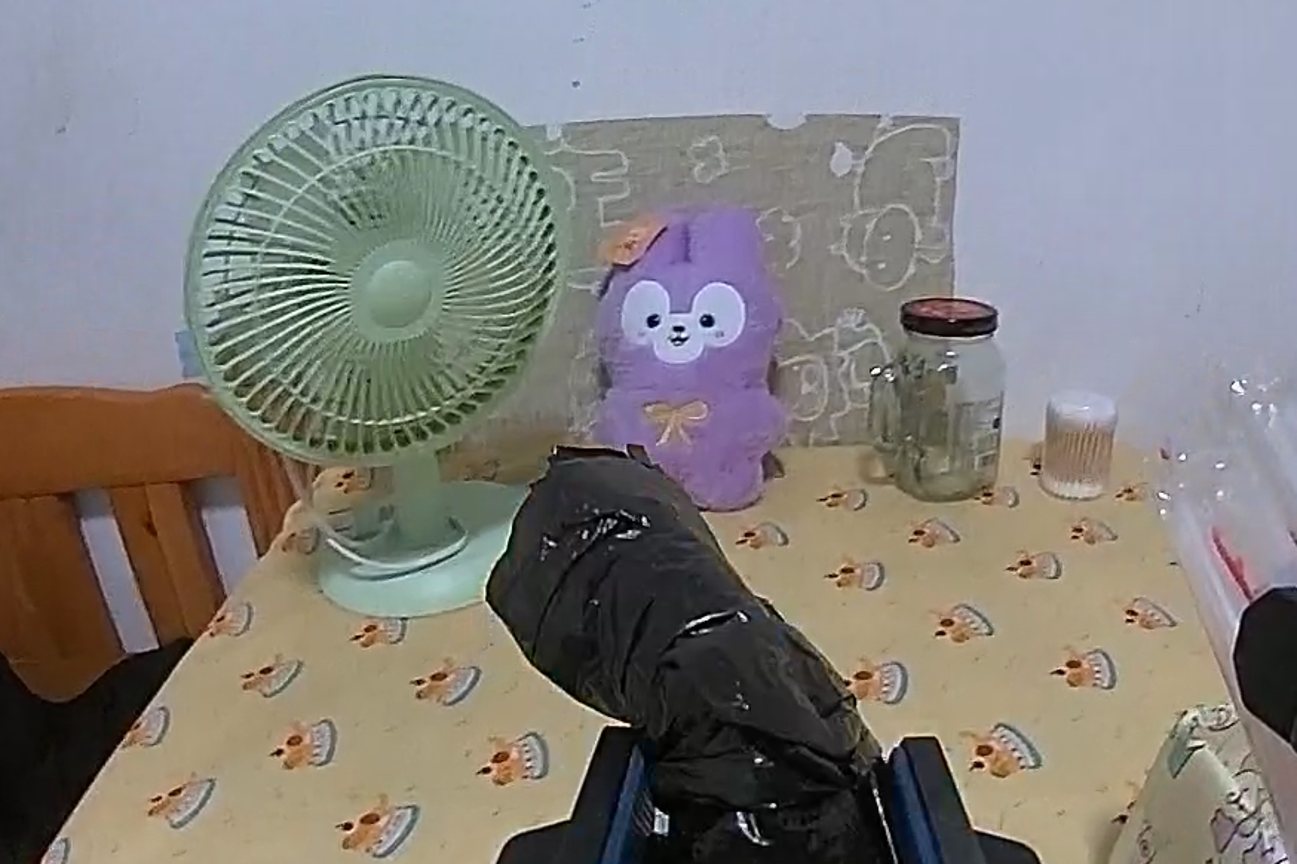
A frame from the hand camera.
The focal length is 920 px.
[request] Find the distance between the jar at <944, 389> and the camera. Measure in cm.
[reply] From where the picture was taken, the jar at <944, 389> is about 65.4cm away.
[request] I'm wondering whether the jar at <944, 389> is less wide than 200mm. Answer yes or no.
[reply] yes
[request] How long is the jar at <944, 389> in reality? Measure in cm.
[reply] Along its longest axis, the jar at <944, 389> measures 15.2cm.
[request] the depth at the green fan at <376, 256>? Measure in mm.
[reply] The green fan at <376, 256> sits 420mm from the camera.
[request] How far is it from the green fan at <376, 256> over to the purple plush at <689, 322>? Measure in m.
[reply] The green fan at <376, 256> and the purple plush at <689, 322> sit about 0.273m from each other.
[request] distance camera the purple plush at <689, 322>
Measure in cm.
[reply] The depth of the purple plush at <689, 322> is 65.2cm.
